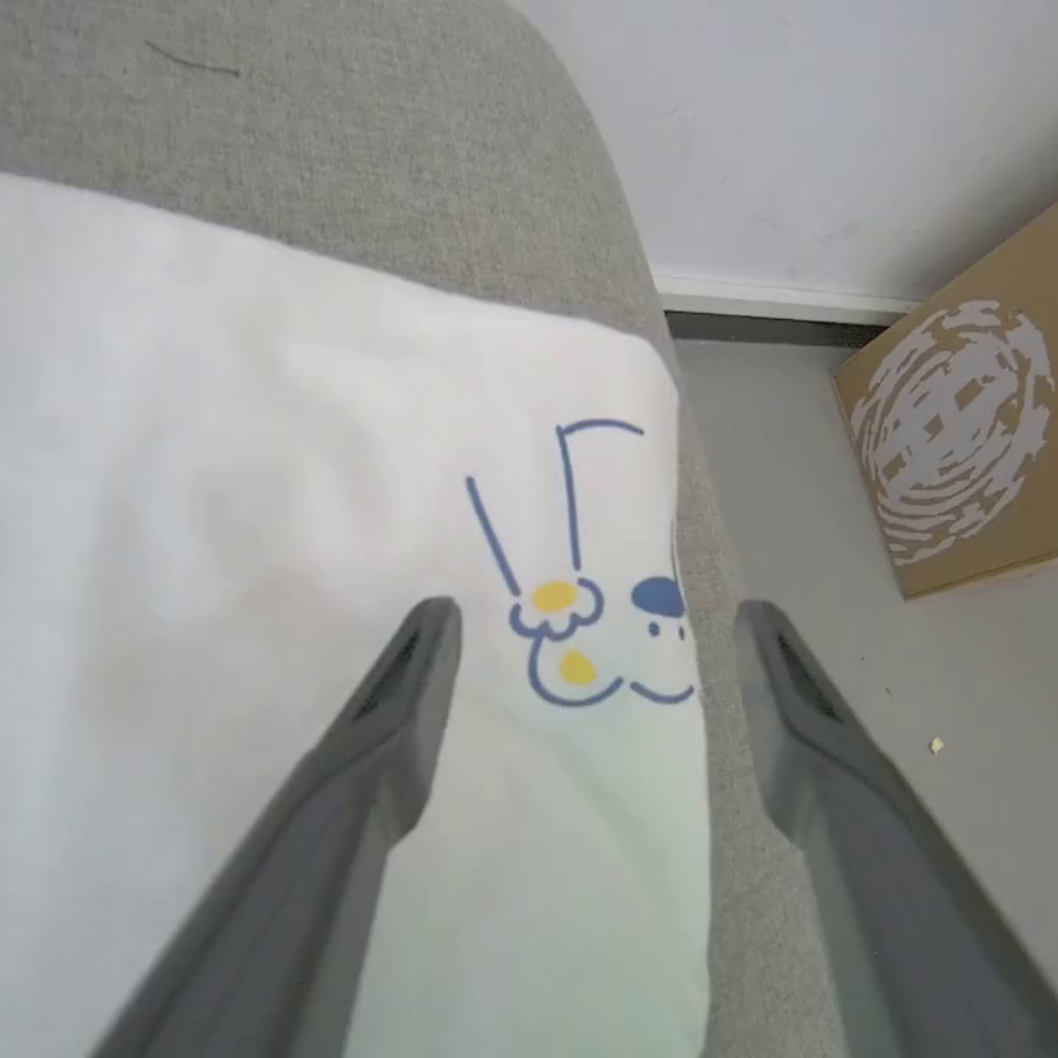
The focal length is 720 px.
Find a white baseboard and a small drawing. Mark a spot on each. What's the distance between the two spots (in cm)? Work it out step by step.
White baseboard: at (689, 296), depth ≈ 62.3 cm
Small drawing: at (949, 413), depth ≈ 62.1 cm
Difference in the image plane ≈ 24.6 cm
Depth difference = 62.3 − 62.1 = 0.2 cm
Distance = √(difference in the image plane² + depth difference²) = √(24.6² + 0.2²) = 24.6 cm
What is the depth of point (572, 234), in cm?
21.9
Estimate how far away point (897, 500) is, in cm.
66.9
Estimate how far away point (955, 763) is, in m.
0.635
